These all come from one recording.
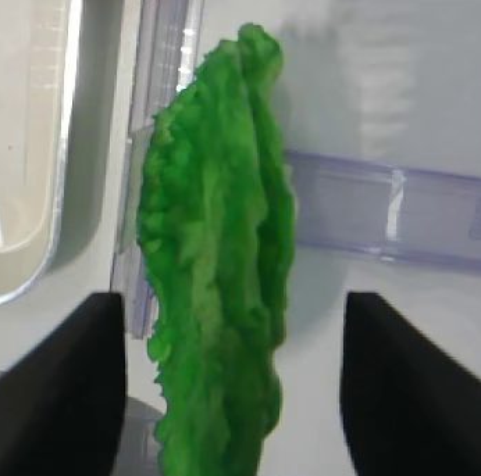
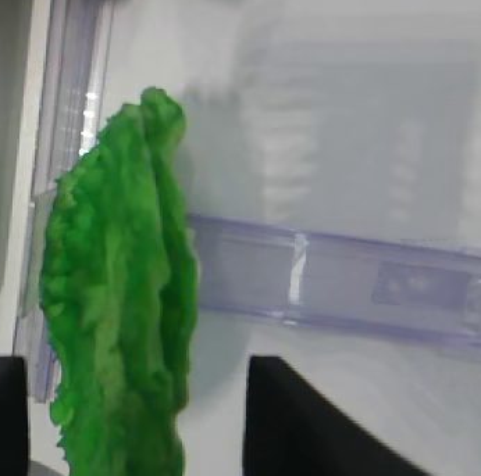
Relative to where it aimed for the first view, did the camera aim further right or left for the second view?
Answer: right
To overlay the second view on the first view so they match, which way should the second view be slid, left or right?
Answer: right
